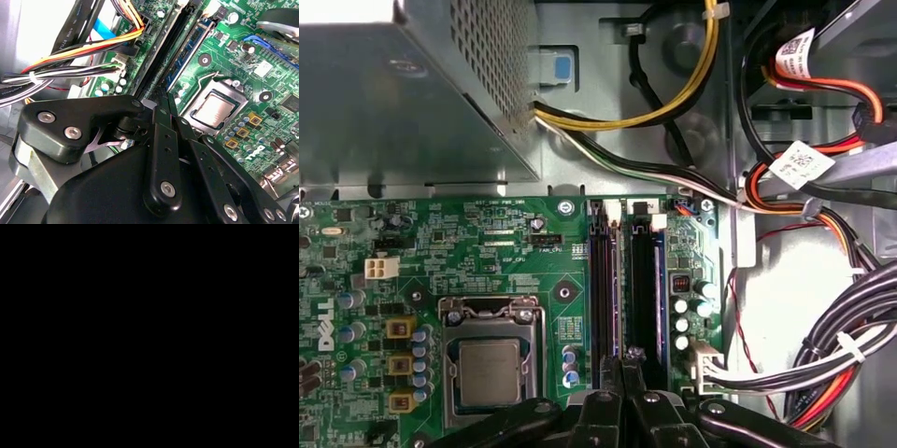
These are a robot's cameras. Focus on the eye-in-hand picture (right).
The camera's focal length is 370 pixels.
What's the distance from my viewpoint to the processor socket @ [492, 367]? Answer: roughly 18.2 cm
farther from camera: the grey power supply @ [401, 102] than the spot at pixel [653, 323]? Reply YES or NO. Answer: NO
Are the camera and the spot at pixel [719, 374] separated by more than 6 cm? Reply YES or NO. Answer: YES
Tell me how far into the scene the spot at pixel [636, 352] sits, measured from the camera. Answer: roughly 17.6 cm
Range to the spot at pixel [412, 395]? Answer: roughly 18.1 cm
